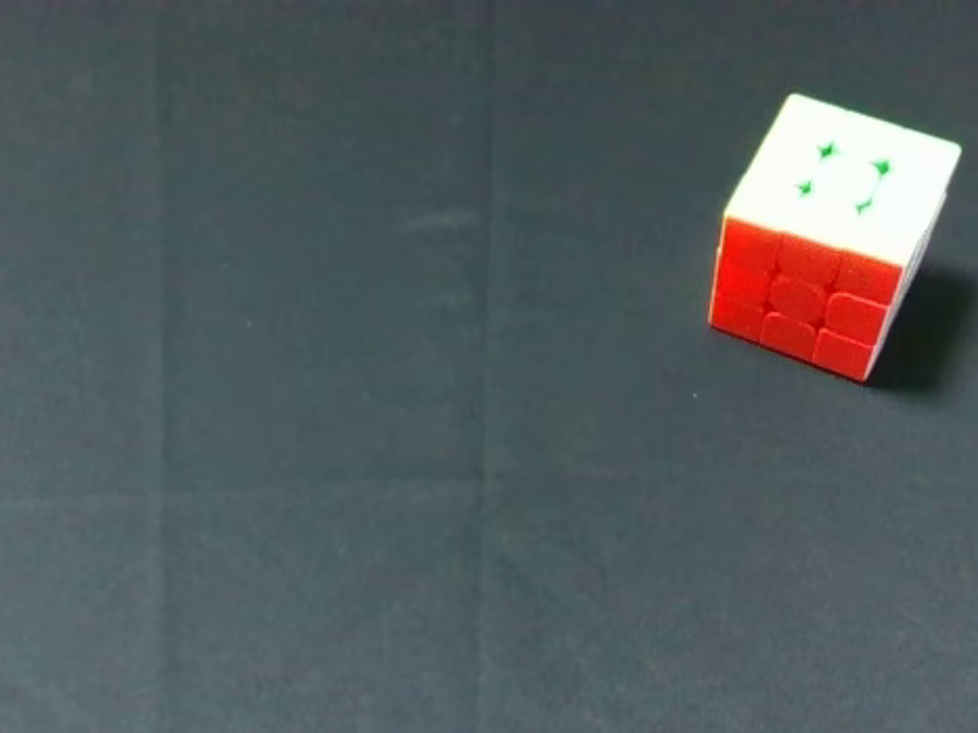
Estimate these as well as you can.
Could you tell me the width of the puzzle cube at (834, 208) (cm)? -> About 6.0 centimeters.
